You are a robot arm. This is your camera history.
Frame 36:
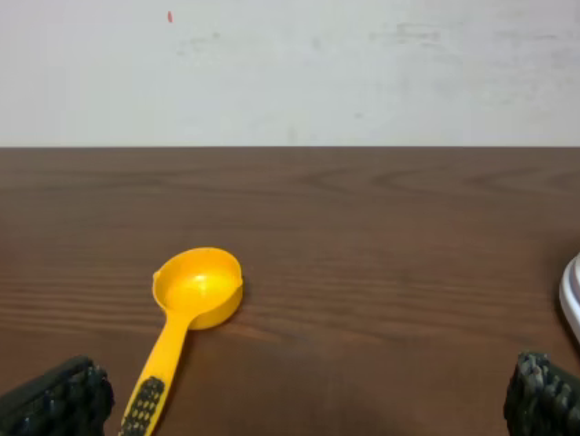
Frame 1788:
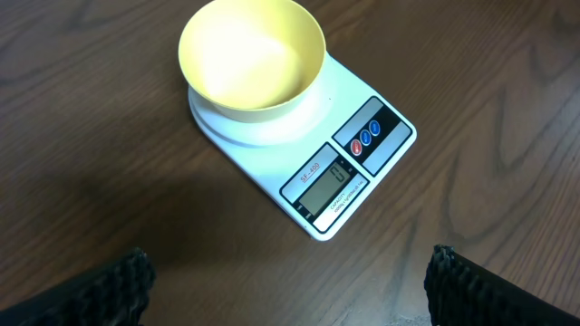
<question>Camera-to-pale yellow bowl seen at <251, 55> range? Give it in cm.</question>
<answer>About 28.3 centimetres.</answer>
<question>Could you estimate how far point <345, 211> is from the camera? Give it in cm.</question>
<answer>About 26.3 centimetres.</answer>
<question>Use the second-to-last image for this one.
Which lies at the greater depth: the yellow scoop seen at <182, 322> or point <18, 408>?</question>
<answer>The yellow scoop seen at <182, 322>.</answer>
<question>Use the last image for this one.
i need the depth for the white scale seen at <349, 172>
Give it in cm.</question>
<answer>About 27.4 centimetres.</answer>
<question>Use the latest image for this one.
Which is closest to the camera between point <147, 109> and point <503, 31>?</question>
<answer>Point <147, 109>.</answer>
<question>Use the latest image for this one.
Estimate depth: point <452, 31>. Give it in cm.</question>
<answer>About 36.9 centimetres.</answer>
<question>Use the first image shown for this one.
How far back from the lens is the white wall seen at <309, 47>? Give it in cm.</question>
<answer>About 54.3 centimetres.</answer>
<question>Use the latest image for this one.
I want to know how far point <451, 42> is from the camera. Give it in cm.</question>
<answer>About 36.1 centimetres.</answer>
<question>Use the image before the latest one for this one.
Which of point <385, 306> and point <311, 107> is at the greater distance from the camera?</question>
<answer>Point <311, 107>.</answer>
